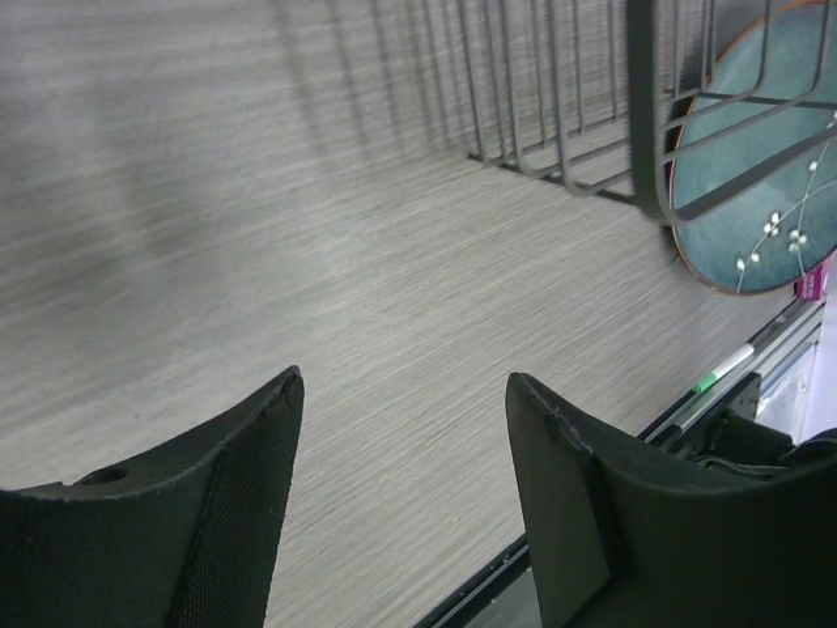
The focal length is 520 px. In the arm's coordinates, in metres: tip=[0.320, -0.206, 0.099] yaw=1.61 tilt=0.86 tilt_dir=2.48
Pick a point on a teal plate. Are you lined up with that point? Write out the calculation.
Teal plate: at (753, 245)
Going straight down, the gripper lands at: (287, 318)
Offset right in the image ≈ 0.422 m
Offset up in the image ≈ 0.002 m
Image right, in the arm's axes = (cos(yaw), sin(yaw)) = (cos(1.61), sin(1.61)) = (-0.039, 0.999)
Image up, in the arm's axes = (-sin(yaw), cos(yaw)) = (-0.999, -0.039)
Move = offset right × image right + offset up × image up = 0.422 × (-0.039, 0.999) + 0.002 × (-0.999, -0.039) = (-0.018, 0.421) m
New position = tip + move = (0.320, -0.206) + (-0.018, 0.421) = (0.302, 0.215) m
Distance to move = √((-0.018)² + 0.421²) = 0.421 m
Lined up (within 0.02 m)? 0.421 ≥ 0.02, so no
